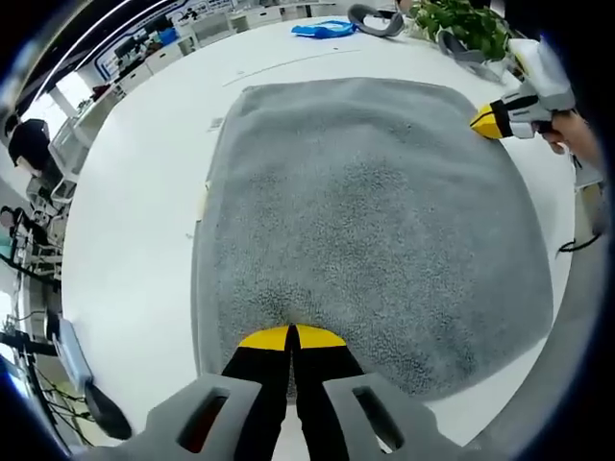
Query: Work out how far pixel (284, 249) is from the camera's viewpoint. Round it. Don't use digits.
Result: thirteen centimetres
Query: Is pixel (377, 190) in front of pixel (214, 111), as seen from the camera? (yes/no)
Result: yes
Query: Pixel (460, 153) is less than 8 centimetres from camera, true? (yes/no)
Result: no
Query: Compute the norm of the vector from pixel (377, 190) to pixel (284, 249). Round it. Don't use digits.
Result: eight centimetres
